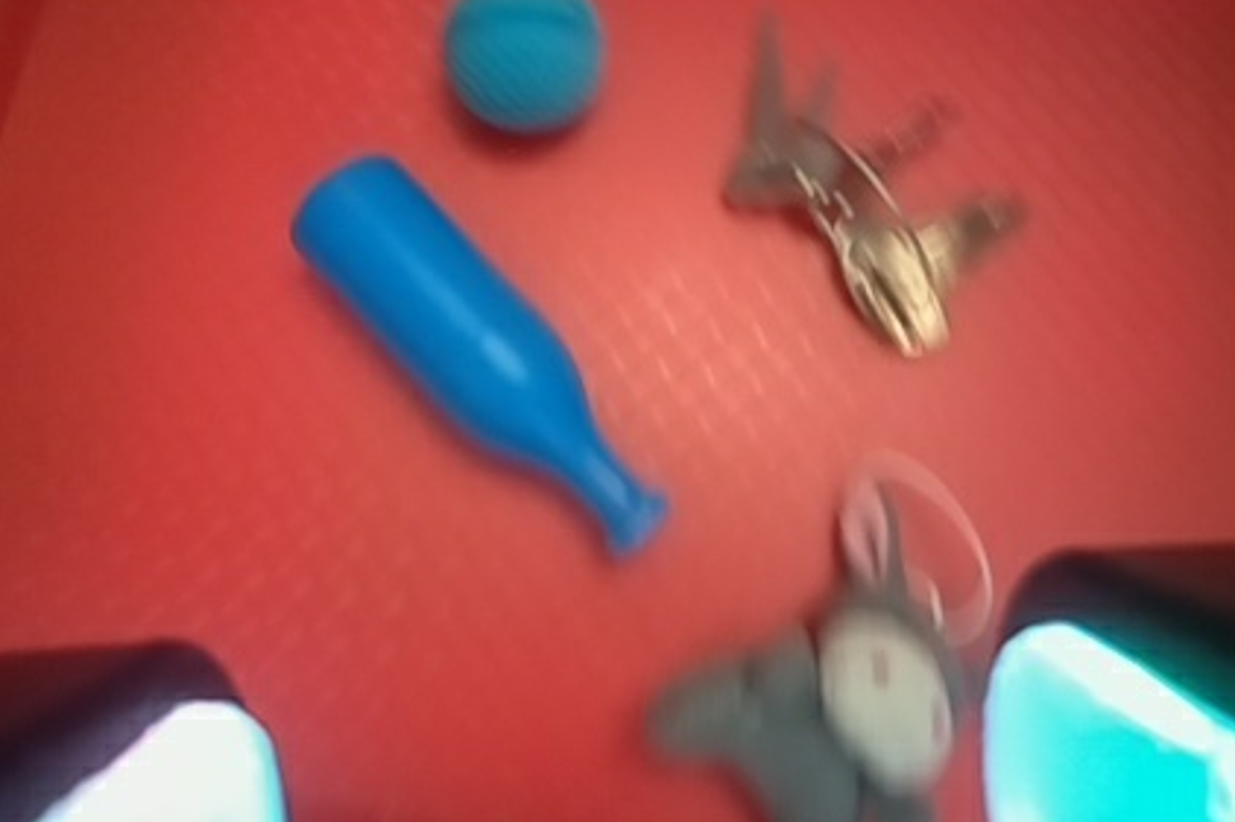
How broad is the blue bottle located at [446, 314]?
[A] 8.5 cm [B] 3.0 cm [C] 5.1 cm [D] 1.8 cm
B

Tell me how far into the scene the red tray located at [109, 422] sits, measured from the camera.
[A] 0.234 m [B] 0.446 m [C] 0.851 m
A

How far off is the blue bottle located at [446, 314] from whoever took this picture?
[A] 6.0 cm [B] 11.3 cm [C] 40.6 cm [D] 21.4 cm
D

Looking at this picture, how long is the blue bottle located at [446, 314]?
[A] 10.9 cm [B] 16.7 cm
A

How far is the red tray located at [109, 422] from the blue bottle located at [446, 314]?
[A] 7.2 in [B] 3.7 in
B

